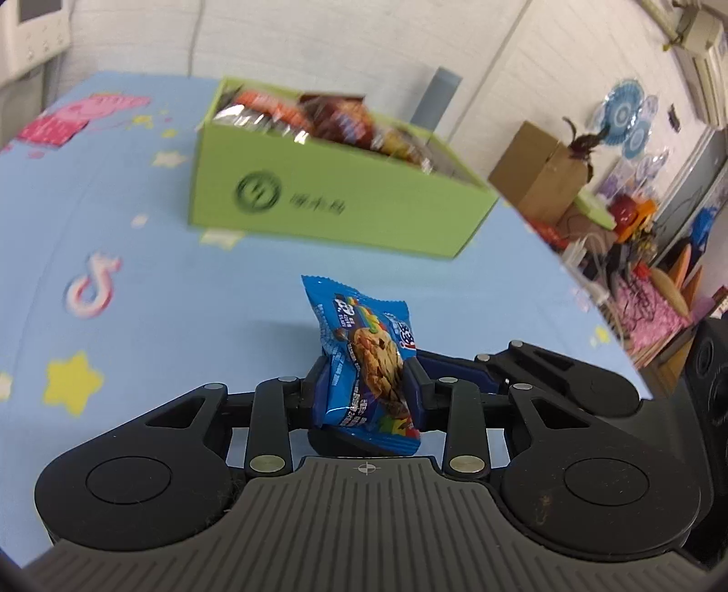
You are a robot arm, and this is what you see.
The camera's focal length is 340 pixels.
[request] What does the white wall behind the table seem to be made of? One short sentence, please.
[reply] It seems to be made of painted bricks or blocks.
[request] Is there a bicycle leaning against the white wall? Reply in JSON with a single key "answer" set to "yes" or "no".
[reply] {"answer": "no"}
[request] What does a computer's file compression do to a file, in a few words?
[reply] Makes it take less space
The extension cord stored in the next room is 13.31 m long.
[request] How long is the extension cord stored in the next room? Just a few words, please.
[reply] 13.31 m
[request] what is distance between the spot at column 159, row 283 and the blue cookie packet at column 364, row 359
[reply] 15.8 centimetres
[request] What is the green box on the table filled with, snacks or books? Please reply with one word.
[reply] Snacks
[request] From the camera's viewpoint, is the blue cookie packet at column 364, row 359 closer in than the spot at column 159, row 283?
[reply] Yes
